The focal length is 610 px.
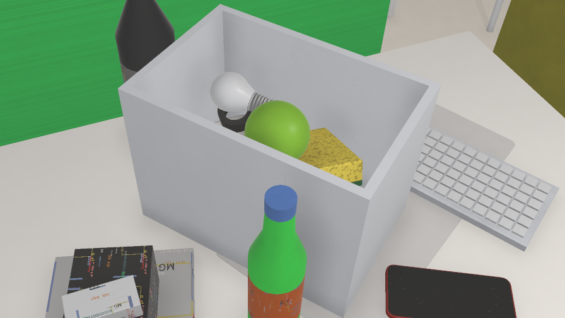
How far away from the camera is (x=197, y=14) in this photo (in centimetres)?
121.7

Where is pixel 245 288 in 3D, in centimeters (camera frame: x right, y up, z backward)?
(-4.5, -16.0, -74.9)

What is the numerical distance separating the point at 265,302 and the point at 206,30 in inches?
13.52

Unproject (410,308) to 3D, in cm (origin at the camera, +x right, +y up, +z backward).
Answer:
(15.4, -18.0, -72.9)

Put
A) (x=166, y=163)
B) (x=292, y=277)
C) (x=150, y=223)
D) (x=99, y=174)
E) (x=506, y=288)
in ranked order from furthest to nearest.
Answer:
(x=99, y=174), (x=150, y=223), (x=506, y=288), (x=166, y=163), (x=292, y=277)

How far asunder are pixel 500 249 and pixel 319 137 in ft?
0.949

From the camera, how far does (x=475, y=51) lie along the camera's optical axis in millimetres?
1110

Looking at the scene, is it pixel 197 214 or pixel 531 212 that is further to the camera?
pixel 531 212

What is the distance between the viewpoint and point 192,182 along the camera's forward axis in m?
0.704

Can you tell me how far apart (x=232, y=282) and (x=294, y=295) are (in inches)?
5.77

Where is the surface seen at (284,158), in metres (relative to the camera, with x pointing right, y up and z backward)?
(0.002, 0.000, -0.599)

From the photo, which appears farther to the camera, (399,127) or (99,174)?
(99,174)

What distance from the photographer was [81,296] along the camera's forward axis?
1.999ft

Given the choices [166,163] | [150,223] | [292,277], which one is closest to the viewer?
[292,277]

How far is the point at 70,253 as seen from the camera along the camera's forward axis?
0.774 m

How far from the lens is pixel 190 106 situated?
0.797 m

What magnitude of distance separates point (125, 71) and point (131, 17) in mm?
82

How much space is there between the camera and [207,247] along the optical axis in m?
0.786

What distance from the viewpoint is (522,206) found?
2.744 feet

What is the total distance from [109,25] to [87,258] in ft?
2.025

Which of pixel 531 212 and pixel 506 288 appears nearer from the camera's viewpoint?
pixel 506 288

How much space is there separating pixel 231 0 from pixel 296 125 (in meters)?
0.646

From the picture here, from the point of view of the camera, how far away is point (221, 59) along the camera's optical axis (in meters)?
0.824
